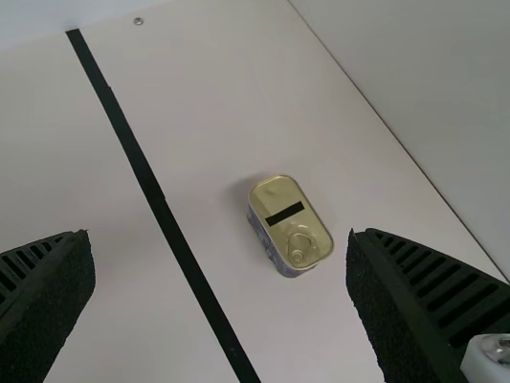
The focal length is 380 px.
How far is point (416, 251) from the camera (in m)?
0.10
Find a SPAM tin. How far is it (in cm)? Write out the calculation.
Position in the image: (278, 193)
Opposite edges: (259, 182), (313, 267)
Span in the image = sqrt((313 - 259)^2 + (267 - 182)^2) = 101 px
Actual span: about 10.3 cm
Depth = focal length * actual span / span in the image = 380 * 10.3 / 101 = 38.8 cm
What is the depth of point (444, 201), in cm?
46.1
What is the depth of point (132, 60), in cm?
50.1
